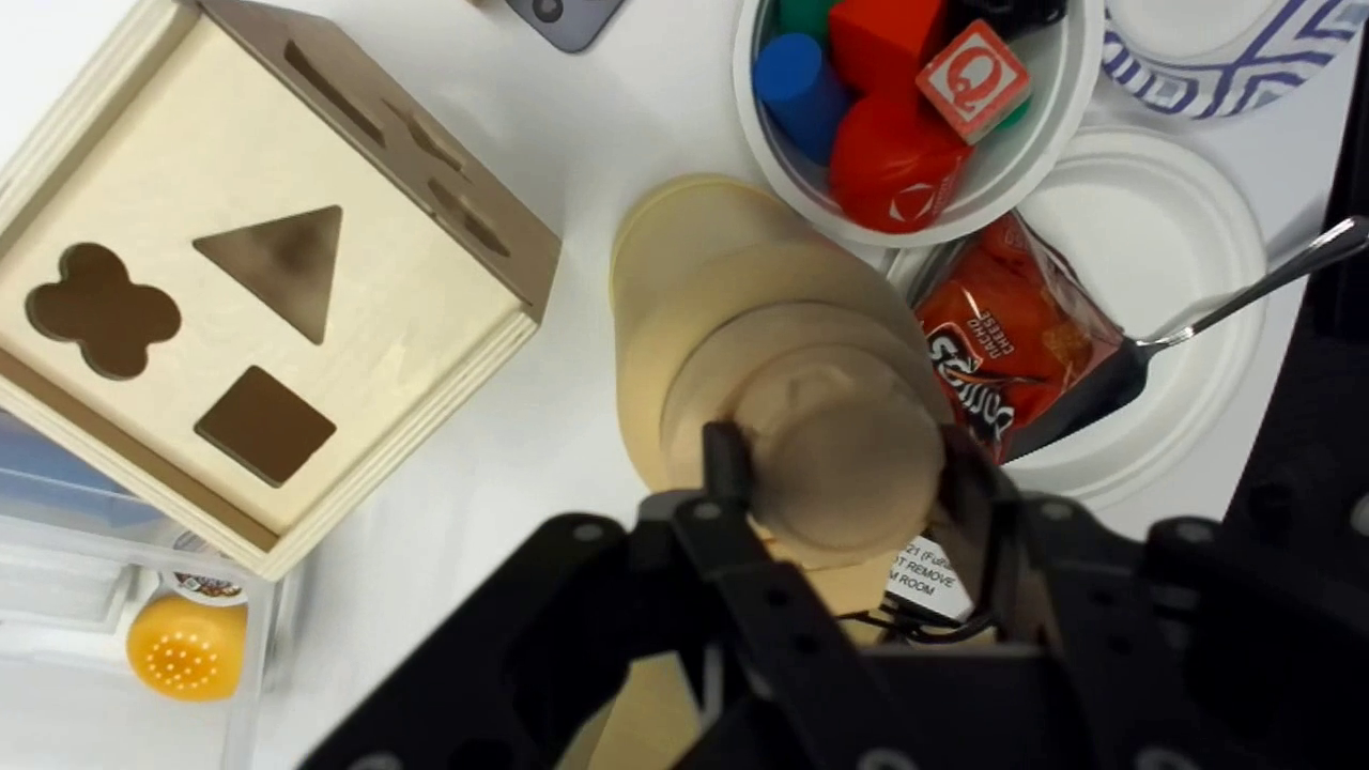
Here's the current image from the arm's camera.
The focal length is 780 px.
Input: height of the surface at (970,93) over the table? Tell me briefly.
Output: Measured up from the table, the surface at (970,93) is at 96 millimetres.
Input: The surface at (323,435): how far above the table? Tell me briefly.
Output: The surface at (323,435) is 130 millimetres above the table.
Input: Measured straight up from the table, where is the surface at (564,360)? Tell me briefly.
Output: Measured up from the table, the surface at (564,360) is at 0 millimetres.
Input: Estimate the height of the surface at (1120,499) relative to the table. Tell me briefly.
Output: The surface at (1120,499) is 19 millimetres above the table.
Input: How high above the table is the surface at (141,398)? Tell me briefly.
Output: Relative to the table, the height of the surface at (141,398) is 130 millimetres.
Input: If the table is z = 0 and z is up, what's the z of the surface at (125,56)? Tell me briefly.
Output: Measured up from the table, the surface at (125,56) is at 140 millimetres.
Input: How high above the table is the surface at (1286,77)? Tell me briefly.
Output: The surface at (1286,77) is 28 millimetres above the table.
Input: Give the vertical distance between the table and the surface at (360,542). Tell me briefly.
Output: Relative to the table, the height of the surface at (360,542) is 0 millimetres.
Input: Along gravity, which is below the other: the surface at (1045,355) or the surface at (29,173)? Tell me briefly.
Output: The one that's lower is the surface at (1045,355).
